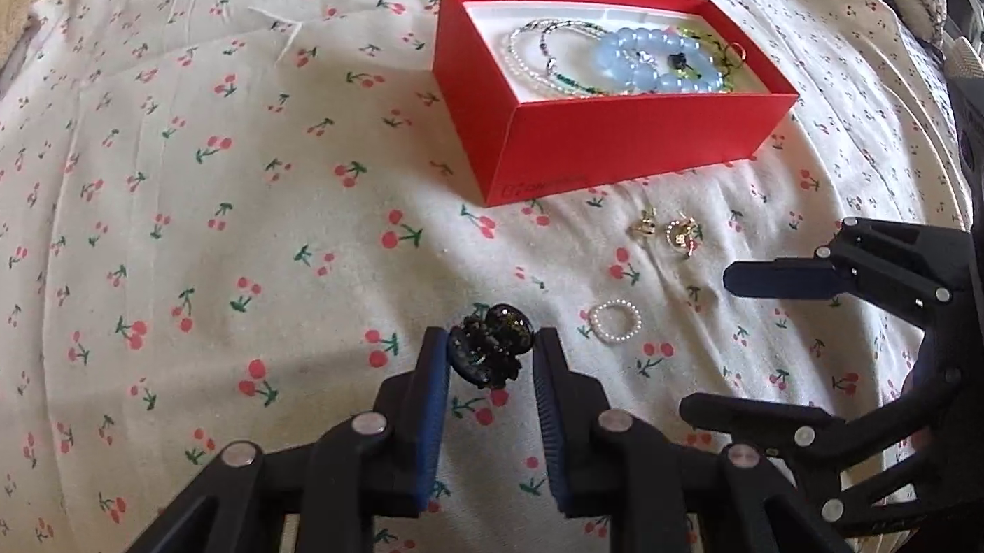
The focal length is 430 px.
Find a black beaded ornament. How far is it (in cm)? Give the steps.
Location: (489, 345)
Opposite edges: (460, 376), (523, 314)
Size in pixels = sqrt((523 - 460)^2 + (376 - 314)^2) = 88 px
Actual size: about 2.5 cm
Distance from the camera = focal length * actual size / size in pixels = 430 * 2.5 / 88 = 12.2 cm
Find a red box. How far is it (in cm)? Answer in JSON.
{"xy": [619, 130], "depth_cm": 16.0}
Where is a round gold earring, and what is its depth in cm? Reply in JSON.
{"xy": [679, 235], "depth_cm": 18.9}
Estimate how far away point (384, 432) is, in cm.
7.4
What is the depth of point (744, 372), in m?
0.159
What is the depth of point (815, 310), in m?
0.178
